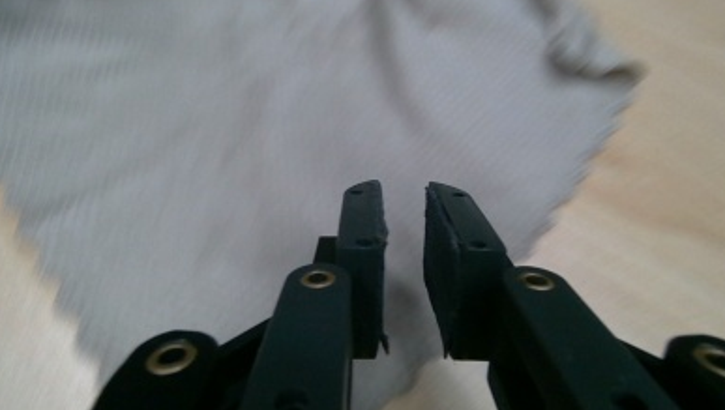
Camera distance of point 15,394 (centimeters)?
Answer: 10.5 centimeters
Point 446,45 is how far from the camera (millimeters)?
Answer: 172 millimeters
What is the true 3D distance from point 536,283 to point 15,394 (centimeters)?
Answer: 12.9 centimeters
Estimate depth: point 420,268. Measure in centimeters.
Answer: 11.0 centimeters
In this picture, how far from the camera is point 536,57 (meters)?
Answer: 0.172 meters
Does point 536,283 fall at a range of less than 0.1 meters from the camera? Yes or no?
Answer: Yes
